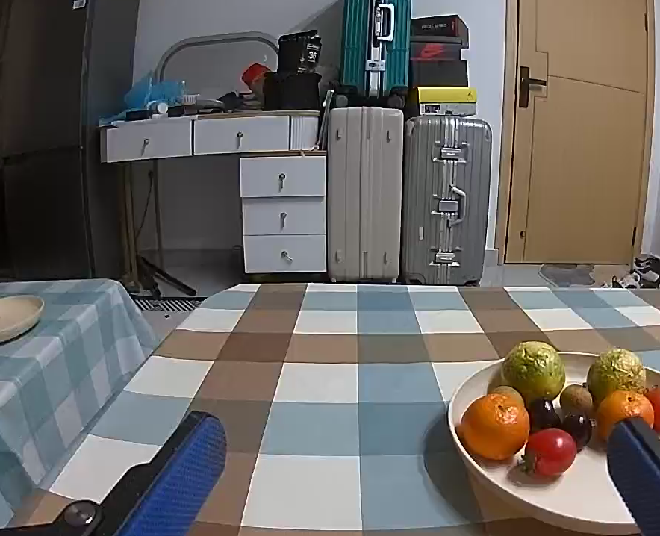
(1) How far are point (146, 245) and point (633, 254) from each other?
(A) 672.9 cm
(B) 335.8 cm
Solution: (B) 335.8 cm
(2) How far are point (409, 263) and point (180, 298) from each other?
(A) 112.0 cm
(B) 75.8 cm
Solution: (A) 112.0 cm
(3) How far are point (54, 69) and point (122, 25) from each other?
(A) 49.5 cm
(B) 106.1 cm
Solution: (A) 49.5 cm
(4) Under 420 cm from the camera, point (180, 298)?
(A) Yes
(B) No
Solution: (A) Yes
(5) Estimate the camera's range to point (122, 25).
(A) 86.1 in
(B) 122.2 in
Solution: (A) 86.1 in
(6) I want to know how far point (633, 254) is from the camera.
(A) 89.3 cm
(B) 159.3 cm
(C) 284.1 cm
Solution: (C) 284.1 cm
